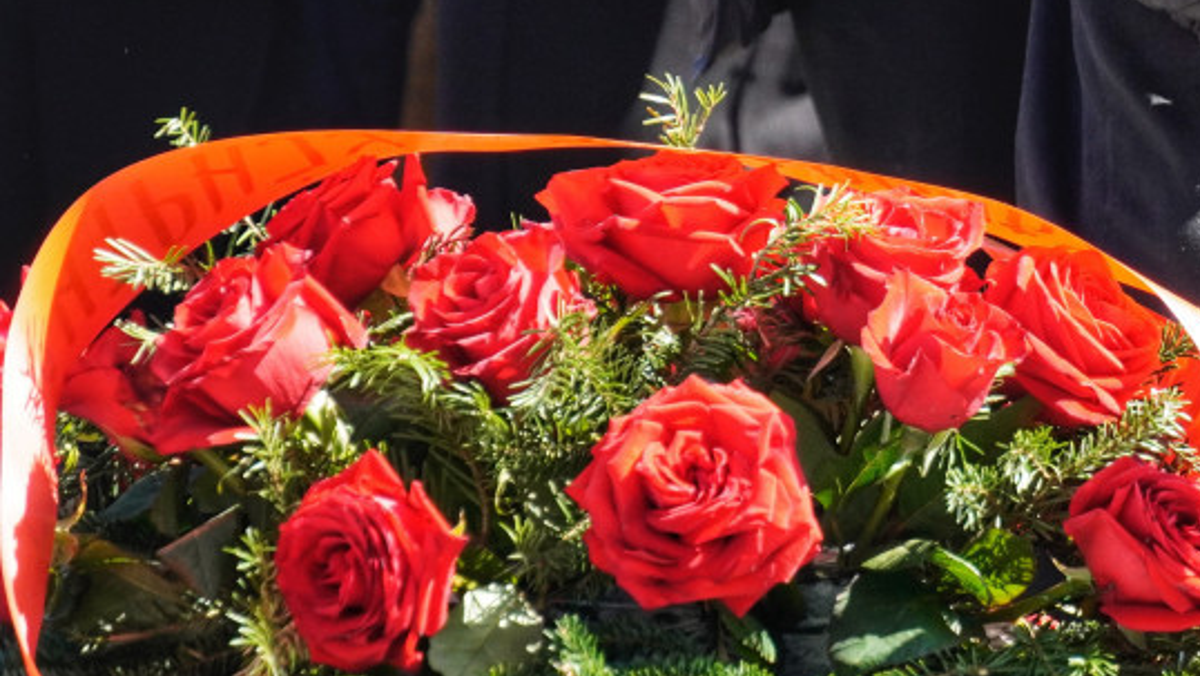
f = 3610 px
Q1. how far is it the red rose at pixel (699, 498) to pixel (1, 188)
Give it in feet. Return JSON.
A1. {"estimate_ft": 5.8}

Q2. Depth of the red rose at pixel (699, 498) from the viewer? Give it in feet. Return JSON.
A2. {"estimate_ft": 5.3}

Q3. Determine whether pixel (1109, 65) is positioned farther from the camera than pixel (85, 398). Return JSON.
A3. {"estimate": true}

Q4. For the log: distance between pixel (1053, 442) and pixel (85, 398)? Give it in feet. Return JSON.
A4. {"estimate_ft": 1.5}

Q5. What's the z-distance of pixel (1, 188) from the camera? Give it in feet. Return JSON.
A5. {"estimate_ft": 10.5}

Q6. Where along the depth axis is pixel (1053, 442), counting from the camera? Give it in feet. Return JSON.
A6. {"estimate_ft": 5.8}

